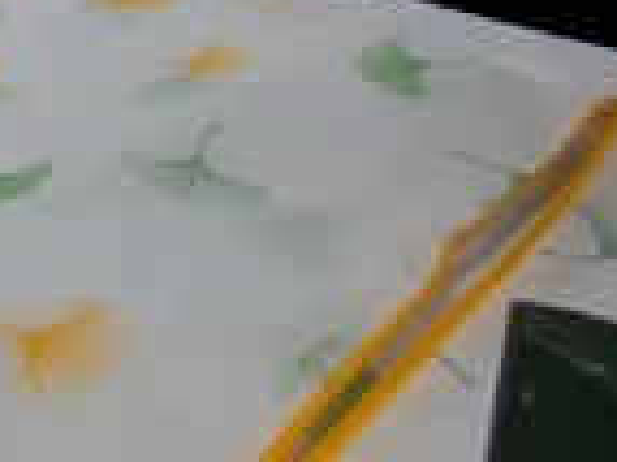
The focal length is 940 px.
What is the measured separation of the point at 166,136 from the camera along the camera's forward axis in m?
0.404

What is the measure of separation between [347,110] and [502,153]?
0.070m

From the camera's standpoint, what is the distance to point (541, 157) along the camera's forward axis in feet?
1.418

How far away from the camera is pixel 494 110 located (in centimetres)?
47.1

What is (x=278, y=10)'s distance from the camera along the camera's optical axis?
56.2cm

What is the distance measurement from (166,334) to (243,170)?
4.57 inches

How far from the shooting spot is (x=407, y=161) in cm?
41.6

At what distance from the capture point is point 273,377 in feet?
0.922

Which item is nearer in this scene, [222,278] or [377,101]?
[222,278]

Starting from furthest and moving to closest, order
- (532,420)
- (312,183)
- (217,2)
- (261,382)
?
(217,2)
(312,183)
(261,382)
(532,420)

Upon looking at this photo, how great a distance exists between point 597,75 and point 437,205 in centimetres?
17.3

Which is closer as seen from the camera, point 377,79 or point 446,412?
point 446,412

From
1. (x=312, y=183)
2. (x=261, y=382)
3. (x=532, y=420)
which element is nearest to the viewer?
(x=532, y=420)

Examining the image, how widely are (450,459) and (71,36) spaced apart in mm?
323

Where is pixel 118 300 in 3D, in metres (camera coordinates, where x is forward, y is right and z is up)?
(0.299, -0.061, -0.022)

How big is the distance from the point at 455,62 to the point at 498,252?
0.180 m

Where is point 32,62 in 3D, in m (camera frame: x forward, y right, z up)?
(0.455, -0.136, 0.085)

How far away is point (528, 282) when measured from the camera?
350mm

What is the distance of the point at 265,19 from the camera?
0.546 m

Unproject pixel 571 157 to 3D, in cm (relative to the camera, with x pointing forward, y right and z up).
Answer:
(43.5, 10.6, 3.0)

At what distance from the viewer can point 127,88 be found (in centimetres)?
44.3

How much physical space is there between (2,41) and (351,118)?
0.183 metres
